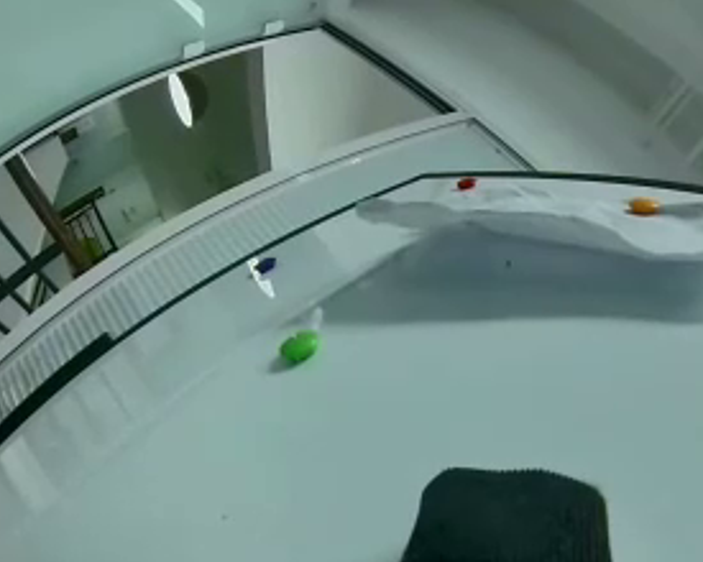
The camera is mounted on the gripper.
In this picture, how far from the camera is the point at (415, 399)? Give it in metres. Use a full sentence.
In camera coordinates, the point at (415, 399) has a depth of 0.163 metres.
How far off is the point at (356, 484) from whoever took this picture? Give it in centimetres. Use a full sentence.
The z-distance from the camera to the point at (356, 484) is 13.6 centimetres.
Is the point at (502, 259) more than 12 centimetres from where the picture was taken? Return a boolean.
True
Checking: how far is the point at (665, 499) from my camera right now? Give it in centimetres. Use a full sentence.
In this image, the depth of the point at (665, 499) is roughly 7.6 centimetres.
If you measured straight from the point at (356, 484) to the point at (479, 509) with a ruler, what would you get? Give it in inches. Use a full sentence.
The 3D distance between the point at (356, 484) and the point at (479, 509) comes to 2.5 inches.
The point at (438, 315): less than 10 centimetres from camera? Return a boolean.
False
